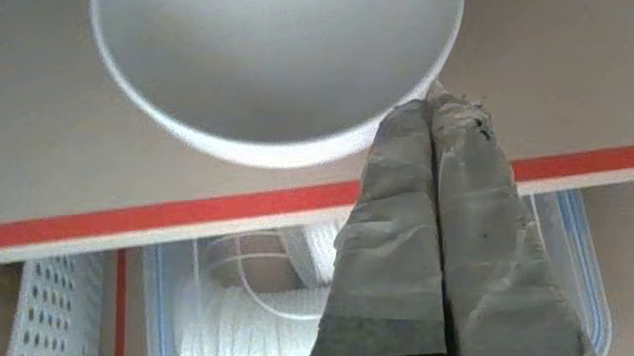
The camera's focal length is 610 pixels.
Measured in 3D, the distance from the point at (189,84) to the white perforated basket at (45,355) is 37 centimetres.
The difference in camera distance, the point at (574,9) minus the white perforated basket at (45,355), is -24 centimetres.
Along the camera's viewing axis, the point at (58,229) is 24 centimetres out.
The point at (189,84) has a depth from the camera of 21 centimetres.
